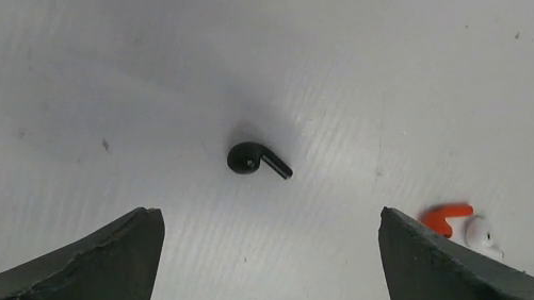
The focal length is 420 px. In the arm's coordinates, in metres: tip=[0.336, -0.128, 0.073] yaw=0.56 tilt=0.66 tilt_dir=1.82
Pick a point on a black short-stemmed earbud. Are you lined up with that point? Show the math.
Black short-stemmed earbud: pixel (244, 156)
Going straight down, the gripper lands at: (245, 176)
Offset right in the image ≈ -0.001 m
Offset up in the image ≈ 0.010 m
Image right, in the arm's axes = (cos(yaw), sin(yaw)) = (cos(0.56), sin(0.56)) = (0.847, 0.531)
Image up, in the arm's axes = (-sin(yaw), cos(yaw)) = (-0.531, 0.847)
Move = offset right × image right + offset up × image up = -0.001 × (0.847, 0.531) + 0.010 × (-0.531, 0.847) = (-0.006, 0.008) m
Goal = tip + move = (0.336, -0.128) + (-0.006, 0.008) = (0.330, -0.120) m
Distance to move = √((-0.006)² + 0.008²) = 0.010 m
Lined up (within 0.02 m)? 0.010 < 0.02, so yes
